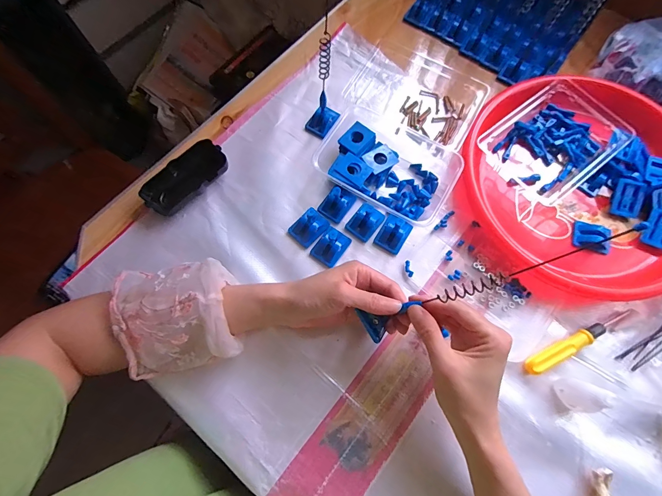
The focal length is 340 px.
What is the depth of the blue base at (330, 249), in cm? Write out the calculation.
Opposite edges: (341, 232), (319, 262)
Actual size parallel to the image plane ~ 4.4 cm
Size in pixels = sqrt((341 - 319)**2 + (262 - 232)**2) = 37 px
Distance from the camera = focal length * actual size / size in pixels = 340 * 4.4 / 37 = 40.4 cm
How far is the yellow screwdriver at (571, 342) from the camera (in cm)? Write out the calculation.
Opposite edges: (524, 371), (631, 310)
Actual size parallel to the image plane ~ 13.8 cm
Size in pixels = sqrt((631 - 524)**2 + (371 - 310)**2) = 123 px
Distance from the camera = focal length * actual size / size in pixels = 340 * 13.8 / 123 = 38.1 cm
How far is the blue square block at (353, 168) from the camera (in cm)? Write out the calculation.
Opposite edges: (335, 160), (366, 180)
Actual size parallel to the image plane ~ 4.7 cm
Size in pixels = sqrt((366 - 335)**2 + (180 - 160)**2) = 37 px
Distance from the camera = focal length * actual size / size in pixels = 340 * 4.7 / 37 = 43.2 cm
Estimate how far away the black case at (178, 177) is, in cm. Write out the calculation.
Opposite edges: (148, 208), (220, 147)
Actual size parallel to the image plane ~ 11.8 cm
Size in pixels = sqrt((220 - 148)**2 + (208 - 147)**2) = 94 px
Distance from the camera = focal length * actual size / size in pixels = 340 * 11.8 / 94 = 42.7 cm
